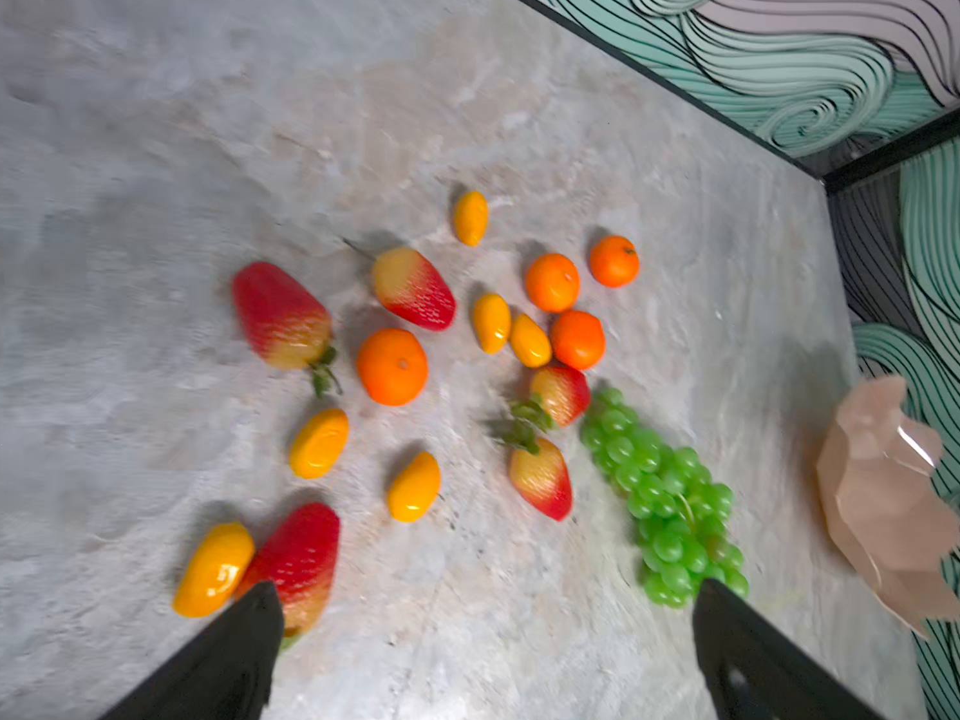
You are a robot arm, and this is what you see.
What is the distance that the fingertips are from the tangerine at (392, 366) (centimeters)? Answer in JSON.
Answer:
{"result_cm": 16.5}
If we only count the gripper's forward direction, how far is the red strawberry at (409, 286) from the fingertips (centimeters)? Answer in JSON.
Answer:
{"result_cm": 18.8}
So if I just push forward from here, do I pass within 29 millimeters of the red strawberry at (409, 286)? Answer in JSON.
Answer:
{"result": false}
